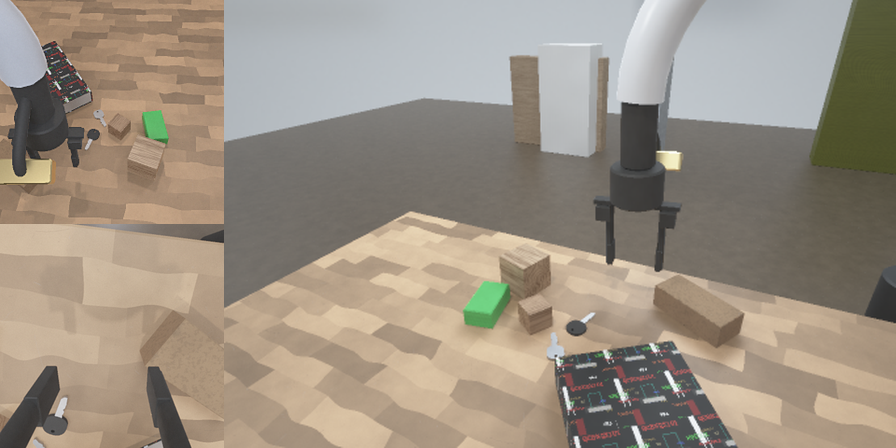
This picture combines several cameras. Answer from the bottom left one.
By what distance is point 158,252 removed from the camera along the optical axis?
0.151 metres

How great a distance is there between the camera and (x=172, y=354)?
14.3 centimetres

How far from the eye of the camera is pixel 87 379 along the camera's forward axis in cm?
18.6

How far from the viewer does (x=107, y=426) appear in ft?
0.666

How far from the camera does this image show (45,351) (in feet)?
0.579

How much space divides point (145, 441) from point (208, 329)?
0.447ft

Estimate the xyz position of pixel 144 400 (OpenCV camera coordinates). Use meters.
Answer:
(0.033, 0.064, 0.193)

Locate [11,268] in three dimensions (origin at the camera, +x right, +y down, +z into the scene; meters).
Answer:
(-0.076, -0.051, 0.155)

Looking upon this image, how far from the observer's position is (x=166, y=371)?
0.482ft

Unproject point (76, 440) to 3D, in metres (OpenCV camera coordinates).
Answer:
(-0.038, 0.113, 0.209)

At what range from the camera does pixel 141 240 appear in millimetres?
149

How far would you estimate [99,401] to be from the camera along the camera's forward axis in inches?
7.61

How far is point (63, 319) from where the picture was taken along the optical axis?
6.59 inches
